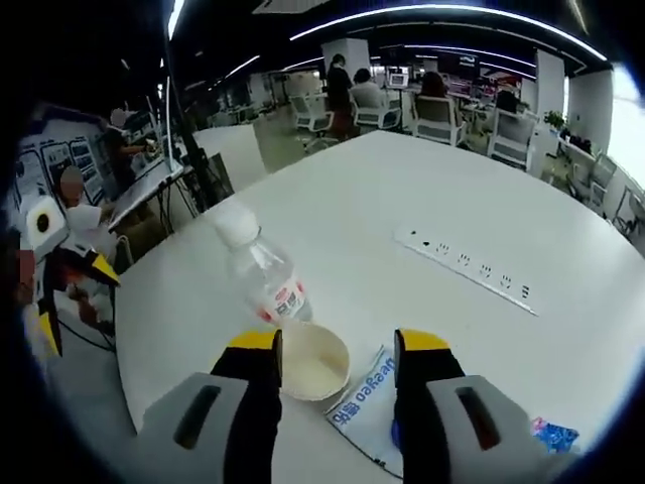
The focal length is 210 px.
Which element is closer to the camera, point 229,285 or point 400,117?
point 229,285

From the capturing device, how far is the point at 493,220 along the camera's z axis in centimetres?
36.0

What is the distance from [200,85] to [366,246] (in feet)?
17.79

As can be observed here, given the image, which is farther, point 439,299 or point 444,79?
point 444,79

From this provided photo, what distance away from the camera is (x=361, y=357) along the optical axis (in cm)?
21.7

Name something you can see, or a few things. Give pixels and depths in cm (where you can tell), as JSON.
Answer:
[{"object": "paper cup", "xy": [313, 361]}, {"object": "water bottle", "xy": [264, 270]}, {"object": "blue-and-white packet", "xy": [365, 401], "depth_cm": 16.6}]

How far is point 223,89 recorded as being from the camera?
11.886 ft

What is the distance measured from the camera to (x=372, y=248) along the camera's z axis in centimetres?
34.9

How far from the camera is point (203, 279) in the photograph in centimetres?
33.2

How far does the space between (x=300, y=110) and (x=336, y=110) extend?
1.796ft

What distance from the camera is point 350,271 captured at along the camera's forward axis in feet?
1.04

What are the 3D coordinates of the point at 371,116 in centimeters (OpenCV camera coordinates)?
(48.9, -154.9, 246.3)

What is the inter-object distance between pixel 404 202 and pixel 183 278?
0.49 meters

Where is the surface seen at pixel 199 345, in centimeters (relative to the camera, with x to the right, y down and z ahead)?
(-19.8, 16.2, 23.4)

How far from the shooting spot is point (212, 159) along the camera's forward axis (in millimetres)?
1559

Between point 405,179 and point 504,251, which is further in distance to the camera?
point 405,179

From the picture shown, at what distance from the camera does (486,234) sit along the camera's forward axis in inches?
13.18

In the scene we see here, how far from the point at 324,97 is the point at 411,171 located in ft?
10.97
